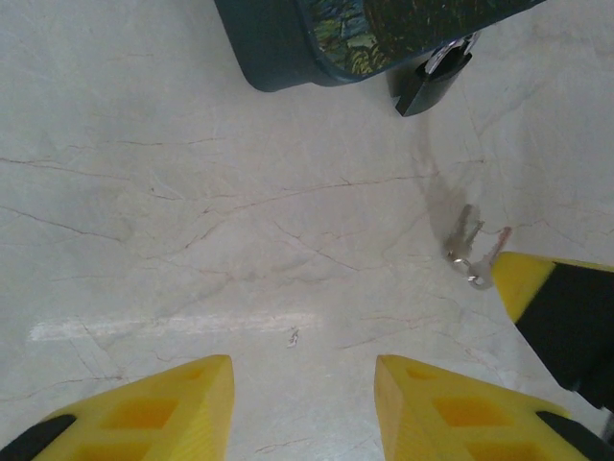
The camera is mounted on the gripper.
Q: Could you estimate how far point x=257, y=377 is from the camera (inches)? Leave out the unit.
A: 8.2
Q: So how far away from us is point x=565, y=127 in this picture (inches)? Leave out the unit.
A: 10.2
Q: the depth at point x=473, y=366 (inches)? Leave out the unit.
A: 11.2
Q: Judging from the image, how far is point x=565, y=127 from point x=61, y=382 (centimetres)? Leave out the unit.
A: 33.6
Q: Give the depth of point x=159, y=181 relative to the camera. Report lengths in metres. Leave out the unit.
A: 0.163
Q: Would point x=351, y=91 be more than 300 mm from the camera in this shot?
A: Nope.
